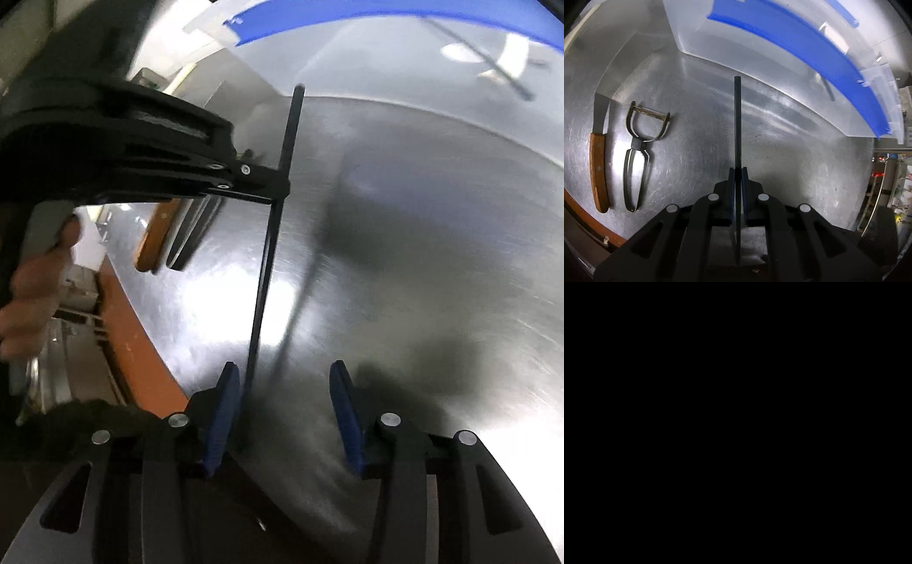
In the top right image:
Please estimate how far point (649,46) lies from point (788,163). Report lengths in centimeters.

31 centimeters

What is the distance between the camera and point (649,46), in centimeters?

16 centimeters

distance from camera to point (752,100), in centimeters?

18 centimeters

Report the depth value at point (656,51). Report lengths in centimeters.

16 centimeters

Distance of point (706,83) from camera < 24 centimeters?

yes

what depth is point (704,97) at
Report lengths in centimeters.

17 centimeters

